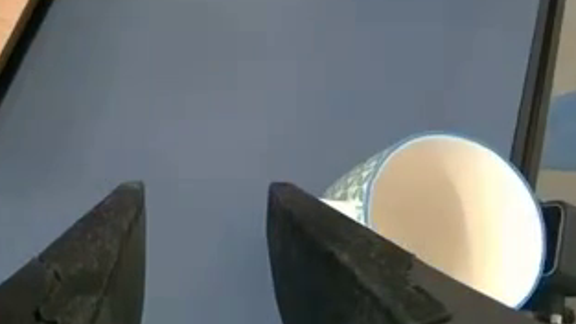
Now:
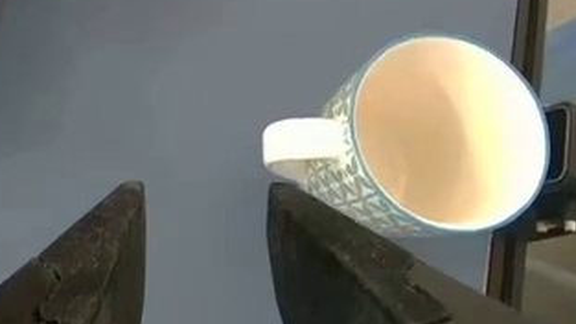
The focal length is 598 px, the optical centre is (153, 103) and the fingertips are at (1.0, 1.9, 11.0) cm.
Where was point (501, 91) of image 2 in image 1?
[503, 188]
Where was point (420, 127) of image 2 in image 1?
[428, 215]
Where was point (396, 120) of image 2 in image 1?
[406, 207]
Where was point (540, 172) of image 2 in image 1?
[537, 265]
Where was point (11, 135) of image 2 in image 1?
[35, 176]
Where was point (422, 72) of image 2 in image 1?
[433, 166]
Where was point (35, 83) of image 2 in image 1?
[62, 128]
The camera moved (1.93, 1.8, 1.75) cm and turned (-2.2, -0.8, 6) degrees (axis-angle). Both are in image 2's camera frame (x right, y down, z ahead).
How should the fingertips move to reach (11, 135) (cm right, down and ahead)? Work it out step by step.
Same point in image 1: (35, 176)
Lens distortion: small
Corrected for the turn = (35, 176) rotated by (2.2, 0.8, -6) degrees = (51, 164)
Parallax in x = 51 - 11 = 40 px
Pixels from centre = 51 - 153 = -102 px
Depth = (focal length * move right - pixels from centre * move ahead) / parallax = (598 * 1.93 - (-102) * 1.75) / 40 = (1154.14 - (-178.5)) / 40 = 1332.64 / 40 = 33.3 cm
Right of the camera = (x - centre x) * depth / focal length = (11 - 153) * 33.3 / 598 = -7.9 cm
Down from the camera = (y - centre y) * depth / focal length = (135 - 103) * 33.3 / 598 = 1.8 cm
From the fingertips = (right, down, depth) - fingertips = (-7.9, 1.8, 33.3) - (1.0, 1.9, 11.0) = (-8.9, -0.1, 22.3) cm
If I closed now, would that point be between the fingertips? no
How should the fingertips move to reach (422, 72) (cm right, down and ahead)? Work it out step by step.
Same point in image 1: (433, 166)
Lens distortion: small
Corrected for the turn = (433, 166) rotated by (2.2, 0.8, -6) degrees = (446, 113)
Parallax in y = 113 - 72 = 41 px
Pixels from centre = 113 - 103 = 10 px
Depth = (focal length * move down - pixels from centre * move ahead) / parallax = (598 * 1.8 - 10 * 1.75) / 41 = (1076.4 - 17.5) / 41 = 1058.9 / 41 = 25.8 cm
Right of the camera = (x - centre x) * depth / focal length = (422 - 153) * 25.8 / 598 = 11.6 cm
Down from the camera = (y - centre y) * depth / focal length = (72 - 103) * 25.8 / 598 = -1.3 cm
From the fingertips = (right, down, depth) - fingertips = (11.6, -1.3, 25.8) - (1.0, 1.9, 11.0) = (10.6, -3.2, 14.8) cm
If I closed now, would that point be between the fingertips? no
